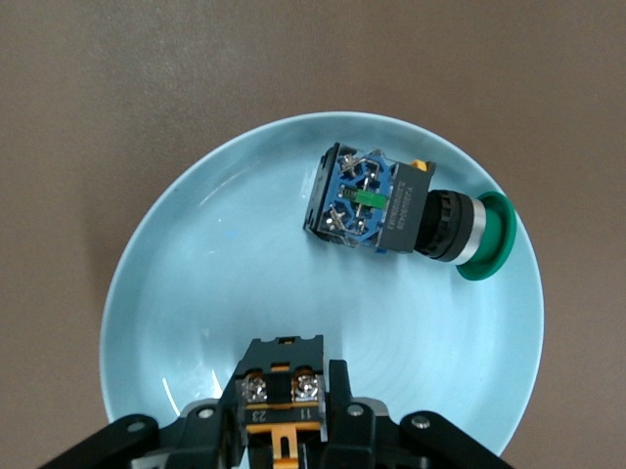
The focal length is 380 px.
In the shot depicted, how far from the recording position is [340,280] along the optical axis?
0.167 meters

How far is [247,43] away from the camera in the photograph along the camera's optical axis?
0.154m

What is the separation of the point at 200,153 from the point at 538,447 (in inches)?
8.85

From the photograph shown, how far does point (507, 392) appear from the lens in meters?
0.178

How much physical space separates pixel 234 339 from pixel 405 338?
7.8 cm

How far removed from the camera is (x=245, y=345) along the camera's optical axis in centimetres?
16.1

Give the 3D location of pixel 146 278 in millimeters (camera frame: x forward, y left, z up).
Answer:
(144, 65, -15)

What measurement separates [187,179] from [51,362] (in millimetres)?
92

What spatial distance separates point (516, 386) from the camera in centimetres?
17.6

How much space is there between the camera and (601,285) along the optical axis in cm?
20.0

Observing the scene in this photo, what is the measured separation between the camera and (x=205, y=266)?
15.4cm

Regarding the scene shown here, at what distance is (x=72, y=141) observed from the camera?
14.4 centimetres

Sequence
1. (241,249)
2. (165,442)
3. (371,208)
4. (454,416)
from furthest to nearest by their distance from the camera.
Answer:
1. (454,416)
2. (241,249)
3. (371,208)
4. (165,442)

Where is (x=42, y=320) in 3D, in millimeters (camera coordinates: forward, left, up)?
(146, 106, -32)

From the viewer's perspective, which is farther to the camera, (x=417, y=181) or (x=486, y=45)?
(x=486, y=45)

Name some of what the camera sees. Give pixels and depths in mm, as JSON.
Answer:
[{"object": "orange switch", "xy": [284, 388], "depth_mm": 116}, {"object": "light blue plate", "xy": [186, 293], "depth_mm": 153}]

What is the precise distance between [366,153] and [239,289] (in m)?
0.076

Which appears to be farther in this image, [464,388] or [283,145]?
[464,388]
